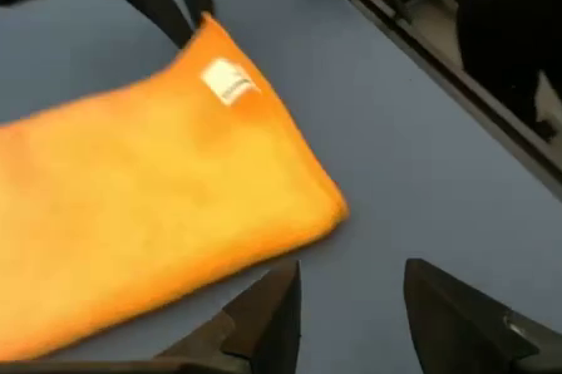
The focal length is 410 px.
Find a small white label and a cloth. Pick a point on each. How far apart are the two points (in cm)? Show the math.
Small white label: pixel (226, 78), depth ≈ 23.8 cm
Cloth: pixel (98, 205), depth ≈ 21.1 cm
Gap across the image ≈ 9.6 cm
Depth gap = 23.8 - 21.1 = 2.7 cm
Distance = √(gap across the image² + depth gap²) = √(9.6² + 2.7²) = 10.0 cm
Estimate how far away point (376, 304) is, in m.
0.181
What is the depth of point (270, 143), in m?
0.224
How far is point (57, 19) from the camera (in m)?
0.308
